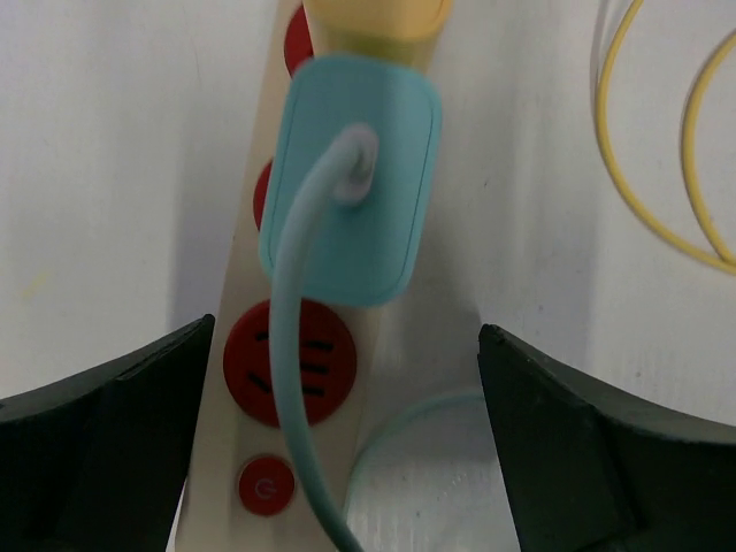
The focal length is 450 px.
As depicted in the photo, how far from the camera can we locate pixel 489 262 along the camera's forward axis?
0.516 feet

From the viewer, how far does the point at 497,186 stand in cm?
15.7

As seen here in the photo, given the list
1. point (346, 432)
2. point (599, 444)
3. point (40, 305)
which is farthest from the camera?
point (40, 305)

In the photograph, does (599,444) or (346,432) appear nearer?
(599,444)

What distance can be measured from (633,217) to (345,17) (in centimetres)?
12.9

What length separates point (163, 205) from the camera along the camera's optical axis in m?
0.154

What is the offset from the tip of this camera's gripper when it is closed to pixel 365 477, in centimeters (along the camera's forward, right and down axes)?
(0.7, 0.5, 5.2)

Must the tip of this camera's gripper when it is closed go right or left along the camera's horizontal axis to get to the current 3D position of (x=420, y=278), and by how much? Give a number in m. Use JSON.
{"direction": "right", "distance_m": 0.025}

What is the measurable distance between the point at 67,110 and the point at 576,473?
184 millimetres

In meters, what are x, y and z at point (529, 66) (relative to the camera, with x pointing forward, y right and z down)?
(0.157, 0.057, -0.075)

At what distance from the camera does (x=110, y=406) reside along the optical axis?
0.087 metres

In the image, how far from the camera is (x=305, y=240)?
7.6cm

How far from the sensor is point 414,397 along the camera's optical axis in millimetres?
157

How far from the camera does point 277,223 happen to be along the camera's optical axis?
82 mm

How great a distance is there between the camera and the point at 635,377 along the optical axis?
159mm

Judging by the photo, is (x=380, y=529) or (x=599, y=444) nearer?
(x=599, y=444)

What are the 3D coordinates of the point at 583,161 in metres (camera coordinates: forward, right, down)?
(0.158, 0.077, -0.041)

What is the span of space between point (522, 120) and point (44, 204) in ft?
0.553

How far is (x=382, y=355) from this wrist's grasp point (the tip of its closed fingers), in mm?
16

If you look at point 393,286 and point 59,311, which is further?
point 59,311

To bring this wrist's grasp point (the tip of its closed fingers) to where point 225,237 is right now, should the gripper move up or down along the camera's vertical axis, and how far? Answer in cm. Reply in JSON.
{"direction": "up", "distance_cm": 3.2}

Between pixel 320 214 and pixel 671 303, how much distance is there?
145mm

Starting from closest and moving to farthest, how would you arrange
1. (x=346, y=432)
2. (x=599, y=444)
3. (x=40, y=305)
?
(x=599, y=444) < (x=346, y=432) < (x=40, y=305)

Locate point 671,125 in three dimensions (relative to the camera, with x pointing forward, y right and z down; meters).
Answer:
(0.158, 0.108, -0.054)

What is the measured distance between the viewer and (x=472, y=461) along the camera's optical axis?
15.7cm

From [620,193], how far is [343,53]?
0.400ft

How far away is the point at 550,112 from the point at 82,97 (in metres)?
0.163
